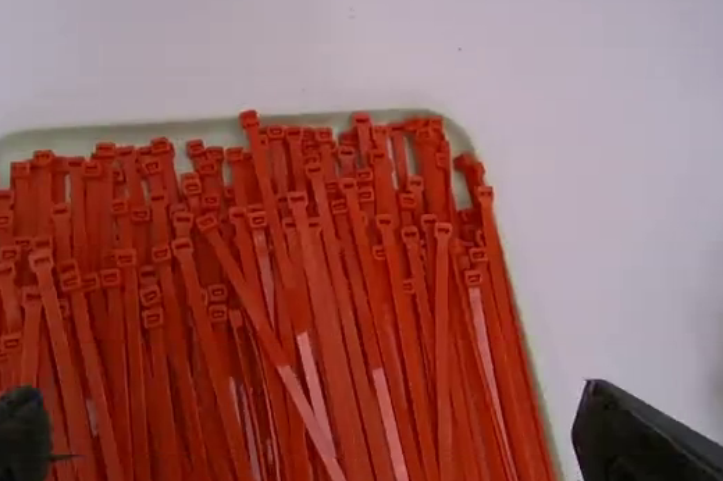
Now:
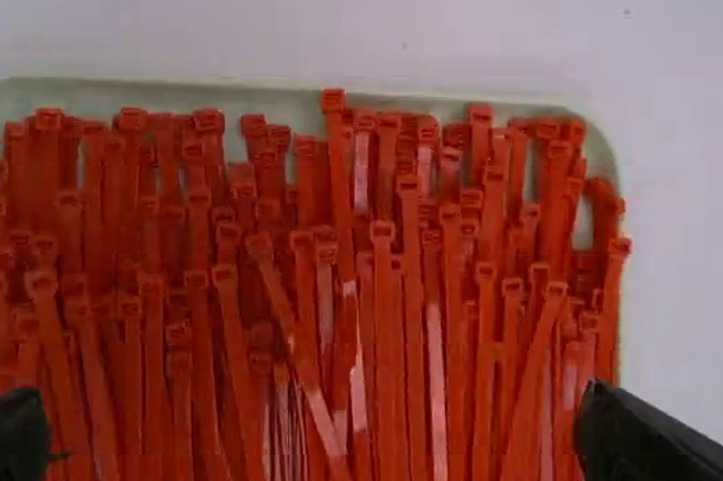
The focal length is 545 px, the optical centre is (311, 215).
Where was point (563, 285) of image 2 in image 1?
[449, 226]
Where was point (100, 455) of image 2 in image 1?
[94, 404]
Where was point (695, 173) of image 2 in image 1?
[541, 147]
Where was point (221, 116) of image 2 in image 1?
[171, 143]
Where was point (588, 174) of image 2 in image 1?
[454, 152]
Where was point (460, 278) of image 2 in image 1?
[366, 231]
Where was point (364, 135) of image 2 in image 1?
[277, 143]
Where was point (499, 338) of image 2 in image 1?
[409, 275]
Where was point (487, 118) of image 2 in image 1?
[366, 120]
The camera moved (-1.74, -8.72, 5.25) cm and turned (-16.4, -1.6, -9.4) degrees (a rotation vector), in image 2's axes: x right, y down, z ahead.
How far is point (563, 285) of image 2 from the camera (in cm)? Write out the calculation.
In image 1: (449, 226)
Lens distortion: small
Without the rotation = (449, 226) rotated by (16.4, 1.6, 9.4) degrees = (479, 92)
Shift in y = 92 - 285 = -193 px
Pixels from centre = 92 - 215 = -123 px
Depth = (focal length * move down - pixels from centre * move ahead) / shift = (545 * (-8.72) - (-123) * 5.25) / (-193) = (-4752.4 - (-645.75)) / (-193) = -4106.65 / (-193) = 21.3 cm
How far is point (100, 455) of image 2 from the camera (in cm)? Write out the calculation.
In image 1: (94, 404)
Lens distortion: small
Without the rotation = (94, 404) rotated by (16.4, 1.6, 9.4) degrees = (107, 207)
Shift in y = 207 - 455 = -248 px
Pixels from centre = 207 - 215 = -8 px
Depth = (focal length * move down - pixels from centre * move ahead) / shift = (545 * (-8.72) - (-8) * 5.25) / (-248) = (-4752.4 - (-42)) / (-248) = -4710.4 / (-248) = 19.0 cm
